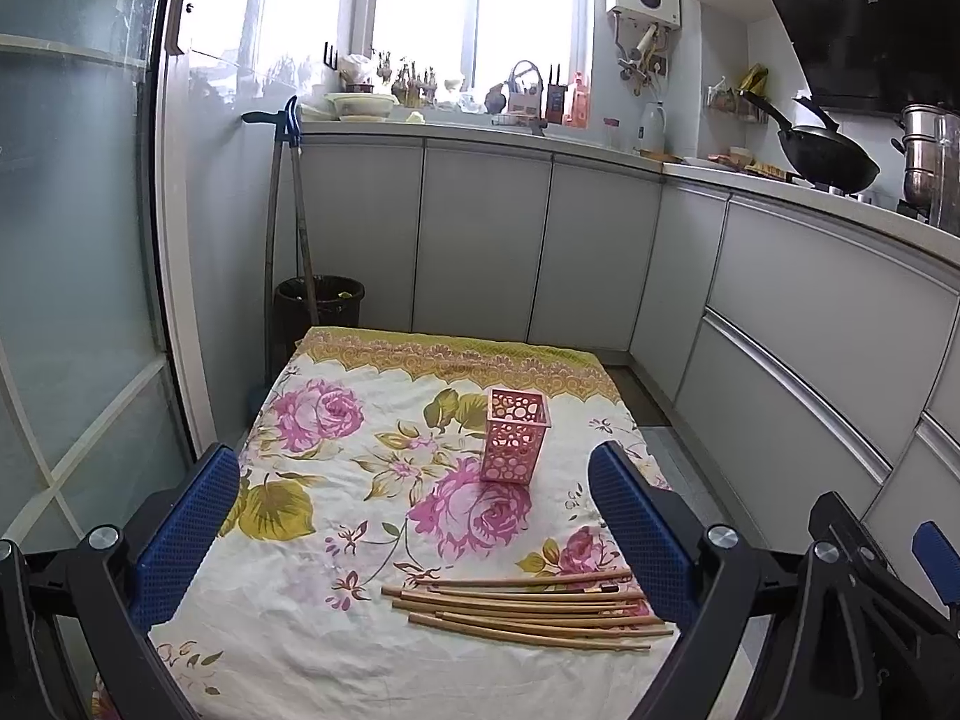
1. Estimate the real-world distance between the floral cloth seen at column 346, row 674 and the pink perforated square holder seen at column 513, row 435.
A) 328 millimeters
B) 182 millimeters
A
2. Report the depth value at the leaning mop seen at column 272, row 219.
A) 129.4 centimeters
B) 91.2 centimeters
B
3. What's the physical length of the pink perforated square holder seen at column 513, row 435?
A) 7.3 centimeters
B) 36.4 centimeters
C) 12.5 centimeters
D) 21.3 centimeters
C
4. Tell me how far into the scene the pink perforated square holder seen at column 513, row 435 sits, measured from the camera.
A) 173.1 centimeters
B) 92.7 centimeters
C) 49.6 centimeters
C
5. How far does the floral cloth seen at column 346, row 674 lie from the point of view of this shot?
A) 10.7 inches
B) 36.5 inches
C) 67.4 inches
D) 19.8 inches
A
